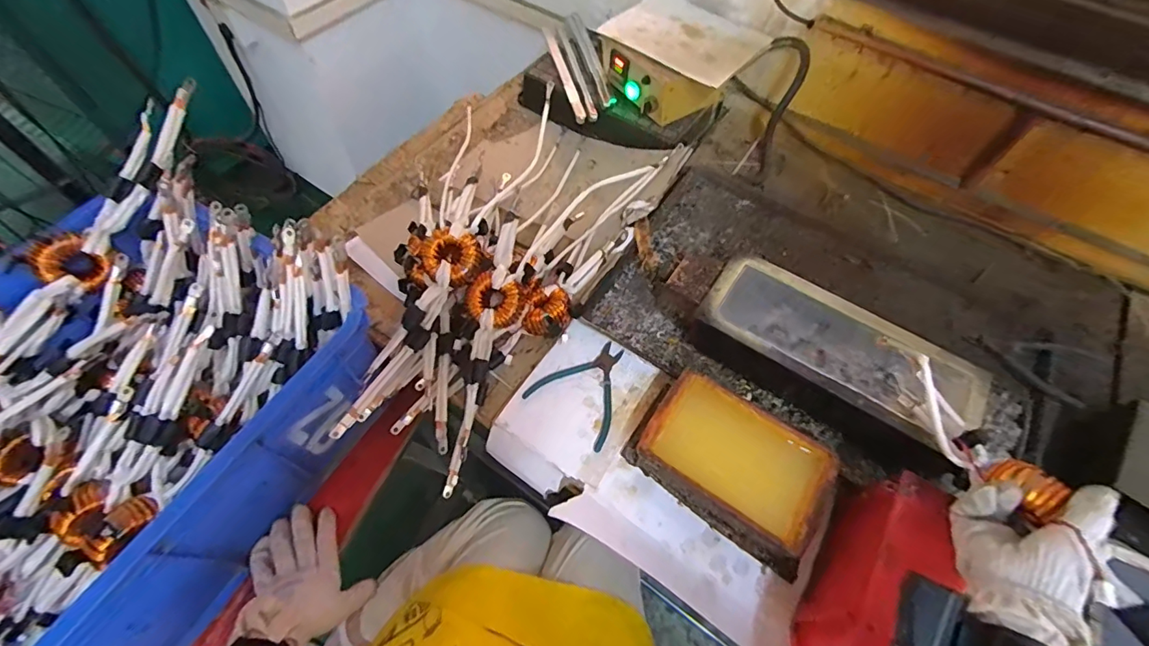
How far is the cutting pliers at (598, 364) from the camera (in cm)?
65.3
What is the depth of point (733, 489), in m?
0.540
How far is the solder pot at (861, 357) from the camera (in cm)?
64.8
